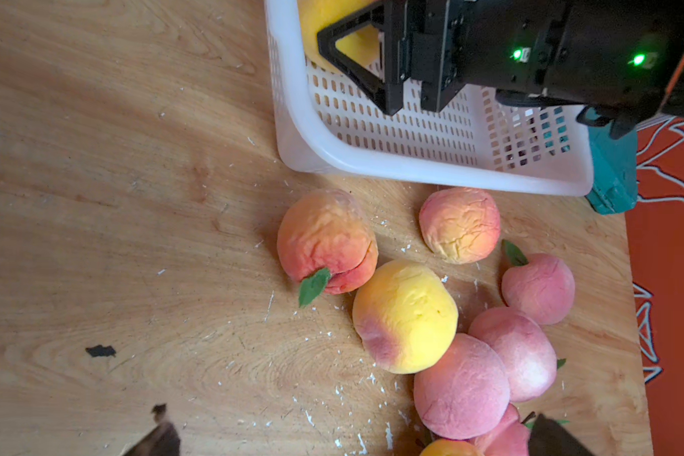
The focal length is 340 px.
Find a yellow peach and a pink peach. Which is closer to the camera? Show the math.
Yellow peach: at (405, 309), depth ≈ 23.1 cm
Pink peach: at (502, 327), depth ≈ 30.8 cm
Comparison: 23.1 < 30.8
Closer: yellow peach
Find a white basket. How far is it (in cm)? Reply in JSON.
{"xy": [482, 144], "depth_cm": 41.9}
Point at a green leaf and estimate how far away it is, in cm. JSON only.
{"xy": [312, 286], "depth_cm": 22.9}
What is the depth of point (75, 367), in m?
0.18
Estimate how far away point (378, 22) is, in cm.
21.3
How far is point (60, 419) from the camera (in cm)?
17.5
